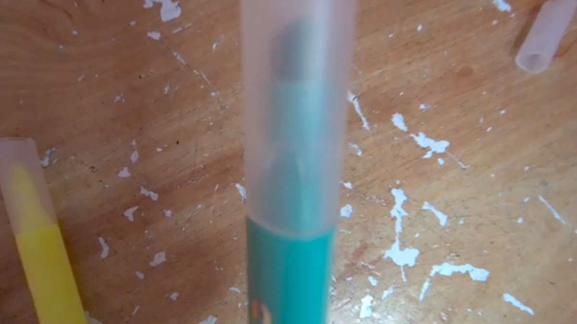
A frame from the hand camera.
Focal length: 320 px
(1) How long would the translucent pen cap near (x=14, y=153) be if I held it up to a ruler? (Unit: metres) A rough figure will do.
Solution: 0.04 m
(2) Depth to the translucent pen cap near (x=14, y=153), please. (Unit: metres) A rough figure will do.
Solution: 0.13 m
